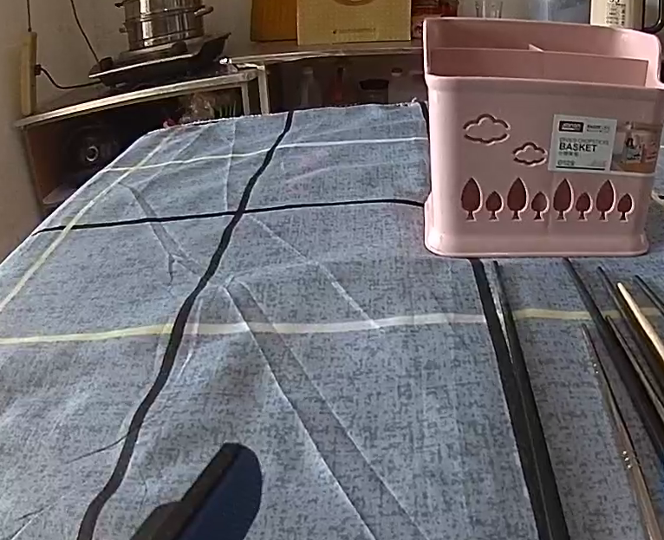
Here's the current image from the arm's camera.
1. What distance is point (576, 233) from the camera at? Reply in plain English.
Its depth is about 30.2 cm.
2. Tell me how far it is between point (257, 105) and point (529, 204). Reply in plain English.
The distance is about 110.3 cm.
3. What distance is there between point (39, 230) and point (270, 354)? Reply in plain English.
My estimate is 31.7 cm.
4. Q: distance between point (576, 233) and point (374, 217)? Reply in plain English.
Just about 13.9 cm.
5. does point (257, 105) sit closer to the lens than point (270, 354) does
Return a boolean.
False
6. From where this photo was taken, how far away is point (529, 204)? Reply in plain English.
29.9 cm, roughly.
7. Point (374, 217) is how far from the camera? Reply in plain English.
37.1 cm.
